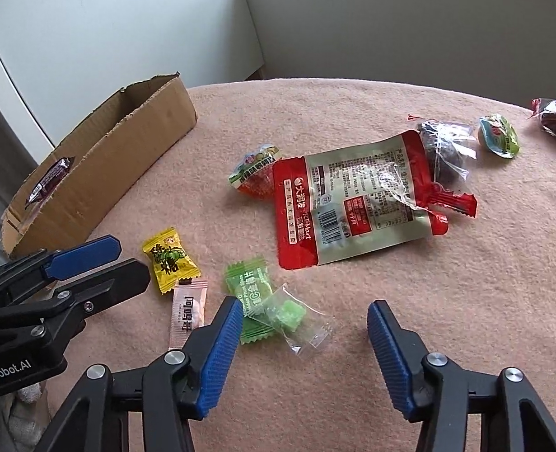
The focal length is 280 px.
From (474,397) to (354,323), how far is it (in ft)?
0.241

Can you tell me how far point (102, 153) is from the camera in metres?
0.212

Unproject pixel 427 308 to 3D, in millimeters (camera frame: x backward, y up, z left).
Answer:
(-118, -40, -73)

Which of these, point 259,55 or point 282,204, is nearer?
point 282,204

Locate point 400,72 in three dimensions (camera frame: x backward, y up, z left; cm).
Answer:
(-58.5, 39.9, -30.6)

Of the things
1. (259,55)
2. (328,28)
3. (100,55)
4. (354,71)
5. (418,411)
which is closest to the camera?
(418,411)

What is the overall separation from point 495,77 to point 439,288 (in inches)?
26.81

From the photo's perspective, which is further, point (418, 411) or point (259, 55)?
point (259, 55)

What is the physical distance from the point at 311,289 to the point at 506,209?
0.136m

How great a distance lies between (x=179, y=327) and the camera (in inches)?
5.54

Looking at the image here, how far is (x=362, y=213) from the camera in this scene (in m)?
0.149

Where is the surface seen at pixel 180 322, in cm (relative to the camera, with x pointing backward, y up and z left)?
(-14.2, -5.3, 5.5)

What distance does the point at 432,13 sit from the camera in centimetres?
41.9

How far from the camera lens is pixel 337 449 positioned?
3.50 inches

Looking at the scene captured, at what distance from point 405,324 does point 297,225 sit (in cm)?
8.6

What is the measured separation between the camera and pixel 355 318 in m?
0.126

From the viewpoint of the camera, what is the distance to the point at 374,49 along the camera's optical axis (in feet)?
1.864

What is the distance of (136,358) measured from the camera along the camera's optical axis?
0.140 m

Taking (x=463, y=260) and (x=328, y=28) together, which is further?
(x=328, y=28)

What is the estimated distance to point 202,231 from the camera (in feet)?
0.623

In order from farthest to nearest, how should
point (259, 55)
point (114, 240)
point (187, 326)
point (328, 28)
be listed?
point (259, 55)
point (328, 28)
point (114, 240)
point (187, 326)

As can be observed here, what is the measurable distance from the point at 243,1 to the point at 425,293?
0.817 metres

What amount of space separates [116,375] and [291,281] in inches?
3.96
